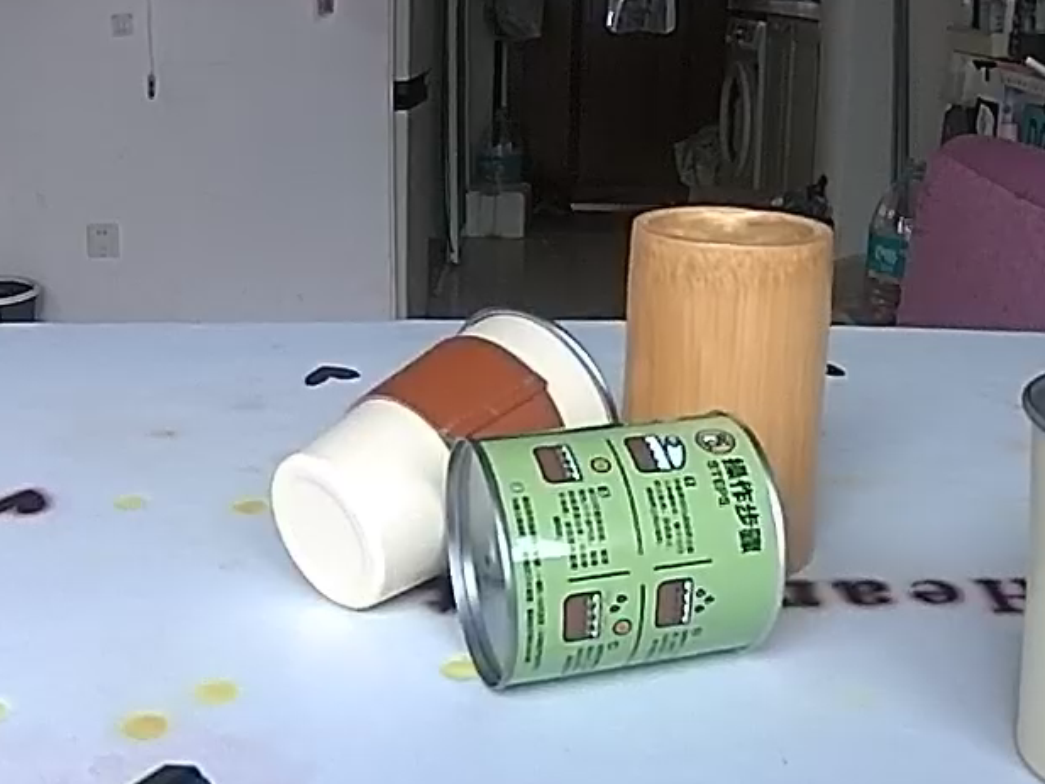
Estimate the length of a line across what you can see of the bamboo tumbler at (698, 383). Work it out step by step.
True size ≈ 6.5 cm
Edge pixels: (626, 378), (822, 393)
Size in the image = √((822 − 626)² + (393 − 378)²) = 197 px
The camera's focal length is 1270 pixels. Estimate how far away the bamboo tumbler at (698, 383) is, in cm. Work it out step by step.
Depth = focal length × true size / size in the image = 1270 × 6.5 / 197 = 41.9 cm
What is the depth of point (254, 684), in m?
0.36
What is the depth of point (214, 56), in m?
2.71
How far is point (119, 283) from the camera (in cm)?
289.4
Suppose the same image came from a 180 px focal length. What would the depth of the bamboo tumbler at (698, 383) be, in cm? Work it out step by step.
Depth = focal length × true size / size in the image = 180 × 6.5 / 197 = 5.9 cm
